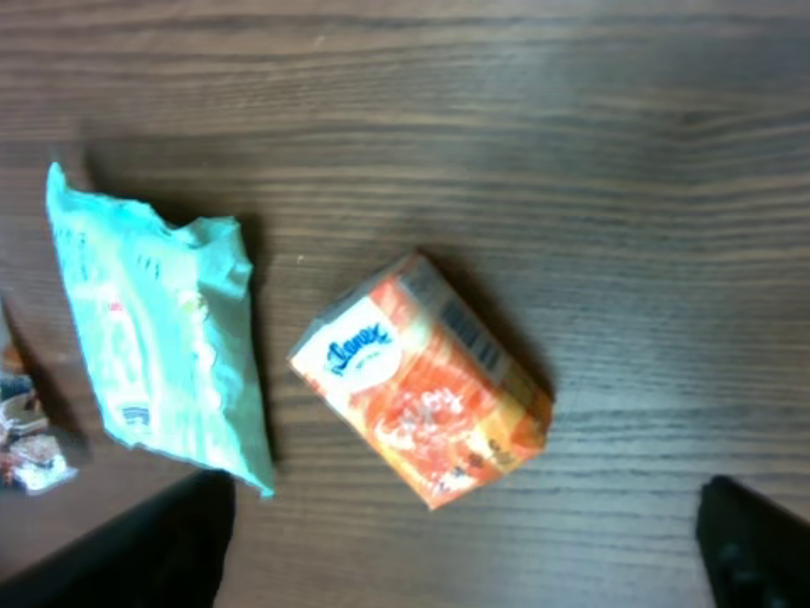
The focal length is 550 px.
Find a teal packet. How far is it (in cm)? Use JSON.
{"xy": [156, 276], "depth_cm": 17.4}
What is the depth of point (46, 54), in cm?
18.7
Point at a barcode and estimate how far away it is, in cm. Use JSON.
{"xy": [459, 320], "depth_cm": 17.1}
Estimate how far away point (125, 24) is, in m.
0.17
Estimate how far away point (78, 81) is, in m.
0.19
